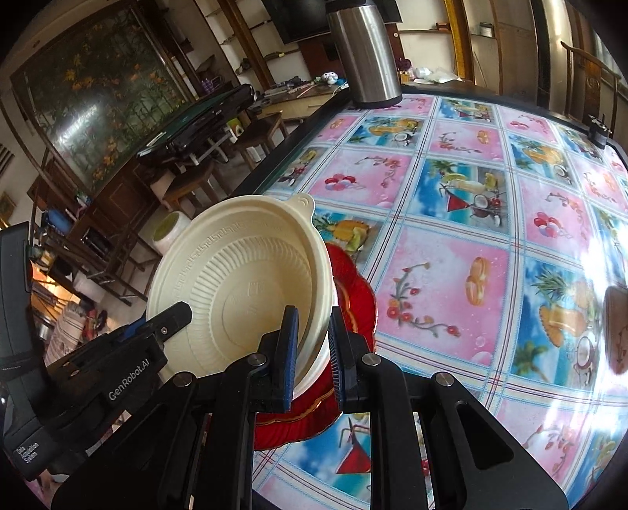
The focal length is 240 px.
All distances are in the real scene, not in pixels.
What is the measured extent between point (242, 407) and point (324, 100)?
2.421 m

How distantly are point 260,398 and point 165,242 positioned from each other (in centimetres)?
140.0

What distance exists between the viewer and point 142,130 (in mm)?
2034

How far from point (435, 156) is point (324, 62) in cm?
245.3

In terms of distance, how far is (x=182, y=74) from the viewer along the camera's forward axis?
7.072 feet

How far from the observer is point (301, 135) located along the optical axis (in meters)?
0.475

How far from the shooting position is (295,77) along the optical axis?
2.178 m

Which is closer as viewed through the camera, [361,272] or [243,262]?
[243,262]

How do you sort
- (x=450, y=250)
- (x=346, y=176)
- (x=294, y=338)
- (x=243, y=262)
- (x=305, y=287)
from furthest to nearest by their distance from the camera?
(x=346, y=176)
(x=450, y=250)
(x=243, y=262)
(x=305, y=287)
(x=294, y=338)

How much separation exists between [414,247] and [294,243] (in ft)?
0.458

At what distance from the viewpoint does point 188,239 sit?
0.174m

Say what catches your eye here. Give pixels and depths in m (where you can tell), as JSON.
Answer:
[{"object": "ribbed cream bowl", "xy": [243, 283], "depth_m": 0.189}, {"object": "white plate", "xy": [318, 372]}, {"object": "steel thermos", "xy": [364, 54], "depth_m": 0.371}, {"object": "scalloped red plate", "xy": [353, 297], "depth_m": 0.185}]

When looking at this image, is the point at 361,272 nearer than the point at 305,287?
No

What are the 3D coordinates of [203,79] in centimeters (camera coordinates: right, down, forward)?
(-144.6, -239.3, 236.7)

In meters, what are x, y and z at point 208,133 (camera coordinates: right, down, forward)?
(-0.731, -0.874, 1.454)

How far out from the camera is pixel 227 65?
88.48 inches

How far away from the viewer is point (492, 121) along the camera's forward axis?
0.319m

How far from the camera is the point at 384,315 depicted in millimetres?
208
